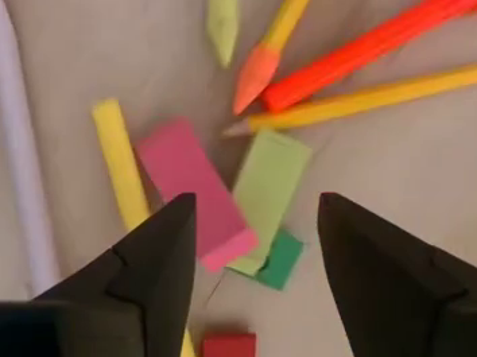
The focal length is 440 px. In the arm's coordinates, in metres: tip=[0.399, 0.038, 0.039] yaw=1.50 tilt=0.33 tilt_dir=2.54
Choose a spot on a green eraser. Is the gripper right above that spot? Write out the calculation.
Green eraser: at (287, 247)
Where the gripper would land: (231, 177)
Gap right in the picture ≈ 0.021 m
Gap up in the picture ≈ -0.027 m
Picture right, in the arm's axes = (cos(yaw), sin(yaw)) = (cos(1.50), sin(1.50)) = (0.071, 0.997)
Picture up, in the arm's axes = (-sin(yaw), cos(yaw)) = (-0.997, 0.071)
Move = gap right × picture right + gap up × picture up = 0.021 × (0.071, 0.997) + (-0.027) × (-0.997, 0.071) = (0.028, 0.019) m
Goal = tip + move = (0.399, 0.038) + (0.028, 0.019) = (0.427, 0.057) m
Length of the move = √(0.028² + 0.019²) = 0.034 m
Lined up (within 0.02 m)? 0.034 ≥ 0.02, so no
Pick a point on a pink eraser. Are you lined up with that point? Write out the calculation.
Pink eraser: at (174, 159)
Where the gripper would land: (231, 177)
Gap right in the picture ≈ -0.021 m
Gap up in the picture ≈ 0.008 m
Picture right, in the arm's axes = (cos(yaw), sin(yaw)) = (cos(1.50), sin(1.50)) = (0.071, 0.997)
Picture up, in the arm's axes = (-sin(yaw), cos(yaw)) = (-0.997, 0.071)
Move = gap right × picture right + gap up × picture up = -0.021 × (0.071, 0.997) + 0.008 × (-0.997, 0.071) = (-0.009, -0.020) m
Goal = tip + move = (0.399, 0.038) + (-0.009, -0.020) = (0.390, 0.018) m
Length of the move = √((-0.009)² + (-0.020)²) = 0.022 m
Lined up (within 0.02 m)? 0.022 ≥ 0.02, so no
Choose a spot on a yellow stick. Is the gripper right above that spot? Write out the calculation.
Yellow stick: at (108, 117)
Where the gripper would land: (231, 177)
Gap right in the picture ≈ -0.041 m
Gap up in the picture ≈ 0.021 m
Picture right, in the arm's axes = (cos(yaw), sin(yaw)) = (cos(1.50), sin(1.50)) = (0.071, 0.997)
Picture up, in the arm's axes = (-sin(yaw), cos(yaw)) = (-0.997, 0.071)
Move = gap right × picture right + gap up × picture up = -0.041 × (0.071, 0.997) + 0.021 × (-0.997, 0.071) = (-0.024, -0.039) m
Goal = tip + move = (0.399, 0.038) + (-0.024, -0.039) = (0.375, -0.001) m
Length of the move = √((-0.024)² + (-0.039)²) = 0.046 m
Lined up (within 0.02 m)? 0.046 ≥ 0.02, so no
